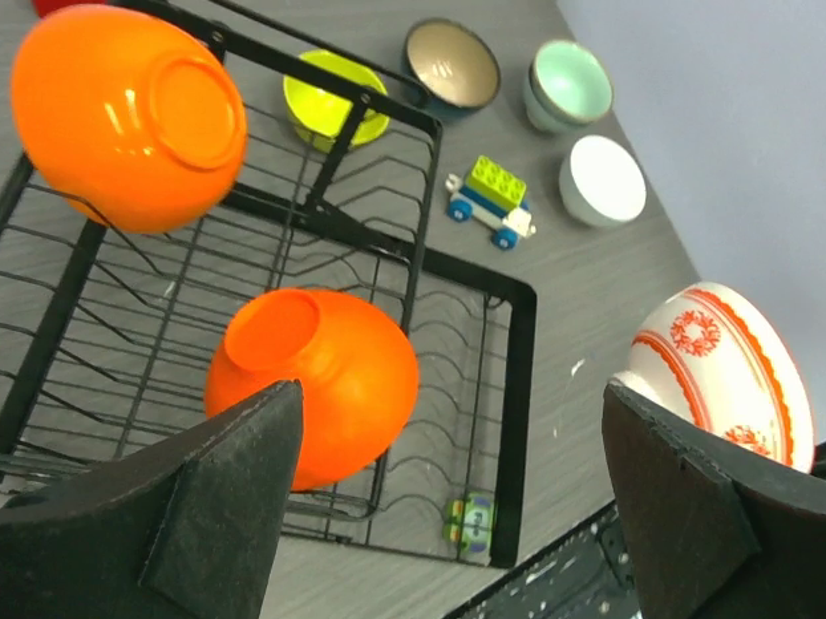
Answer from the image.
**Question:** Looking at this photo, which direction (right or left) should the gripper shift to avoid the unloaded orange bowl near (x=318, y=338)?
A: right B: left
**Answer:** A

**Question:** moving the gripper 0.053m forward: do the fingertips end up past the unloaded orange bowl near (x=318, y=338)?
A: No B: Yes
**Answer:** A

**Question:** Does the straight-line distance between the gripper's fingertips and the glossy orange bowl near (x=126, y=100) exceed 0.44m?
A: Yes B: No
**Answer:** B

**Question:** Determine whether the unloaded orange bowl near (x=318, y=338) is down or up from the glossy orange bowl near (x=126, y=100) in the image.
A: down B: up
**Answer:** A

